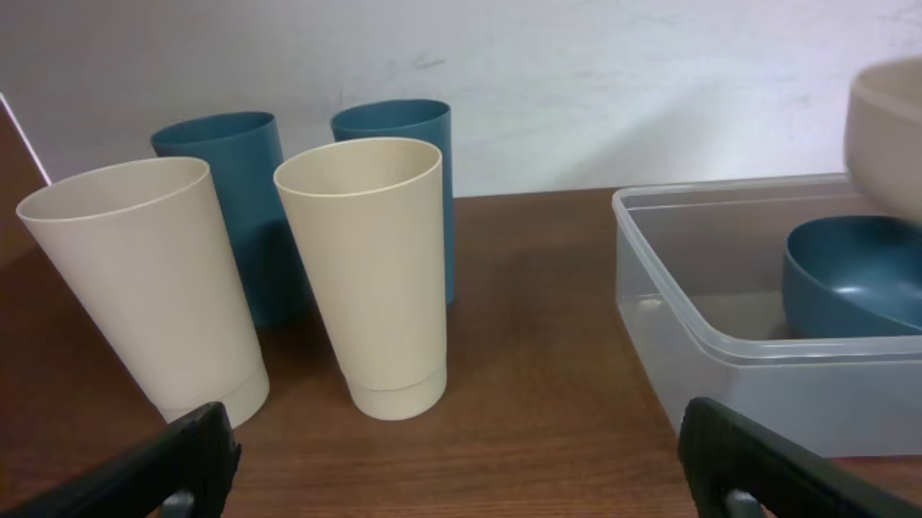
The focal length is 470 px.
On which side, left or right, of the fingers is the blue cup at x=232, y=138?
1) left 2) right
1
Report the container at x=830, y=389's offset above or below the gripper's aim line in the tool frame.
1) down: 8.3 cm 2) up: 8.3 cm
1
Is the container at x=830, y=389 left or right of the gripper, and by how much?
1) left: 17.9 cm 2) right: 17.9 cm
2
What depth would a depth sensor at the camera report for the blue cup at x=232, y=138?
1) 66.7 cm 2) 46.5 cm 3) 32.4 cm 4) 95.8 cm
3
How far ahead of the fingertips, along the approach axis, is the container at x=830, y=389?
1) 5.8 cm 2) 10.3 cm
2
